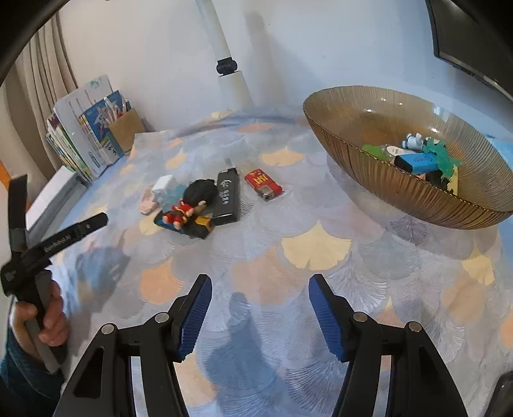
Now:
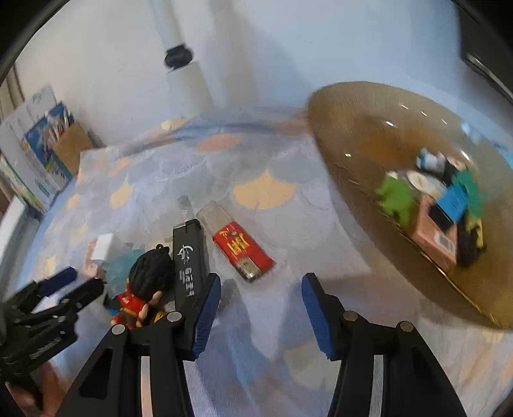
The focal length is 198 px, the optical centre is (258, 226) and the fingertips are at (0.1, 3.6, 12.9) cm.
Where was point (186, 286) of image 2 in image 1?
[223, 199]
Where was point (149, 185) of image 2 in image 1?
[201, 152]
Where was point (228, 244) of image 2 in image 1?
[254, 179]
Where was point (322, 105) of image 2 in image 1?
[320, 100]
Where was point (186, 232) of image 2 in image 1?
[227, 174]
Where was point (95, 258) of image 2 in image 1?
[156, 188]
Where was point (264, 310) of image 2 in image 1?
[273, 216]
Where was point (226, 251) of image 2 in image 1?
[252, 182]
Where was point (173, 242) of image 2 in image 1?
[217, 179]
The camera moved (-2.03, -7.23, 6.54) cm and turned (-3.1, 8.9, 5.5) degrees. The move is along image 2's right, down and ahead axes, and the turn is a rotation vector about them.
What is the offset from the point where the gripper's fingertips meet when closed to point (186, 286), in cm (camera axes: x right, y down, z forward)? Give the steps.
Match in image 1: (223, 199)
Lens distortion: small
Without the rotation = (223, 199) rotated by (3.1, -8.9, -5.5) degrees = (187, 192)
Shift in y = 192 - 286 = -94 px
Pixels from centre = 192 - 226 = -34 px
Depth = (focal length * move down - pixels from centre * move ahead) / shift = (198 * (-7.23) - (-34) * 6.54) / (-94) = (-1431.54 - (-222.36)) / (-94) = -1209.18 / (-94) = 12.9 cm
Right of the camera ≈ -5.1 cm
Down from the camera ≈ 4.3 cm
Offset = (right, down, depth) - fingertips = (-5.1, 4.3, 12.9) - (0.1, 3.6, 12.9) = (-5.2, 0.7, 0.0) cm
If I closed now, would that point be between the fingertips? no
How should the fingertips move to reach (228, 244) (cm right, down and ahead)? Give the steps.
Match in image 1: (254, 179)
Lens distortion: small
Without the rotation = (254, 179) rotated by (3.1, -8.9, -5.5) degrees = (217, 169)
Shift in y = 169 - 244 = -75 px
Pixels from centre = 169 - 226 = -57 px
Depth = (focal length * move down - pixels from centre * move ahead) / shift = (198 * (-7.23) - (-57) * 6.54) / (-75) = (-1431.54 - (-372.78)) / (-75) = -1058.76 / (-75) = 14.1 cm
Right of the camera = (x - centre x) * depth / focal length = (228 - 258) * 14.1 / 198 = -2.1 cm
Down from the camera = (y - centre y) * depth / focal length = (244 - 226) * 14.1 / 198 = 1.3 cm
Offset = (right, down, depth) - fingertips = (-2.1, 1.3, 14.1) - (0.1, 3.6, 12.9) = (-2.2, -2.3, 1.2) cm
If I closed now, would that point be between the fingertips? no
